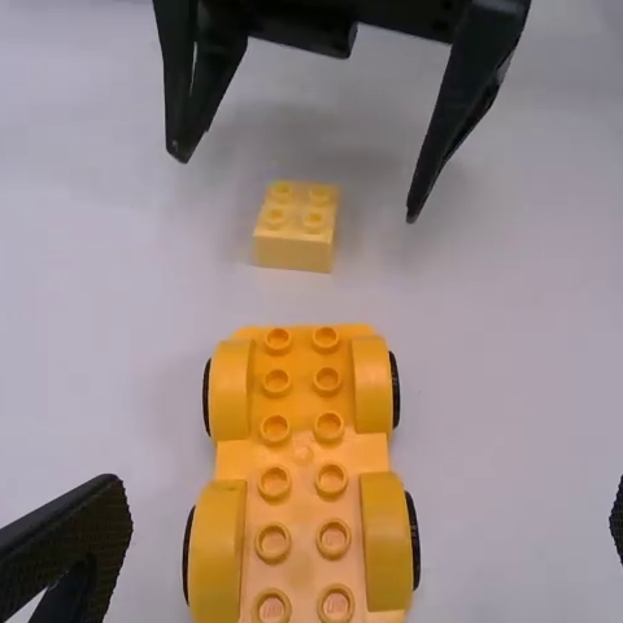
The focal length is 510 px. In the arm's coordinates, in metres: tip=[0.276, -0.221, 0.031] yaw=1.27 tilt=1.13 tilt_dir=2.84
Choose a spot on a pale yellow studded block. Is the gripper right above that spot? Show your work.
Pale yellow studded block: pixel (297, 219)
Where the gripper would land: (372, 555)
Error right in the image ≈ -0.031 m
Error up in the image ≈ 0.134 m
Image right, in the arm's axes = (cos(yaw), sin(yaw)) = (cos(1.27), sin(1.27)) = (0.296, 0.955)
Image up, in the arm's axes = (-sin(yaw), cos(yaw)) = (-0.955, 0.296)
Move = error right × image right + error up × image up = -0.031 × (0.296, 0.955) + 0.134 × (-0.955, 0.296) = (-0.137, 0.010) m
New position = tip + move = (0.276, -0.221) + (-0.137, 0.010) = (0.139, -0.211) m
Distance to move = √((-0.137)² + 0.010²) = 0.137 m
Lined up (within 0.02 m)? 0.137 ≥ 0.02, so no
